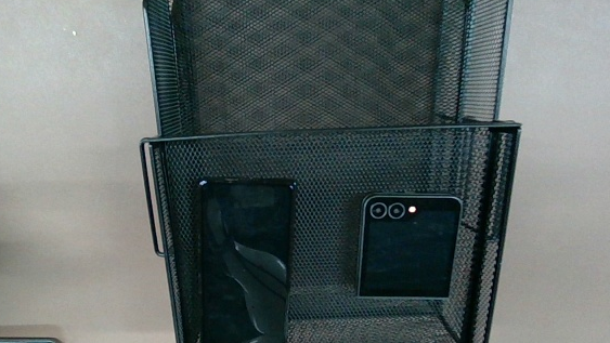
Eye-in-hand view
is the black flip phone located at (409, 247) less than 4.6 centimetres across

No.

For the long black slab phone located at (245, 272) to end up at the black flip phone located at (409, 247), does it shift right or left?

right

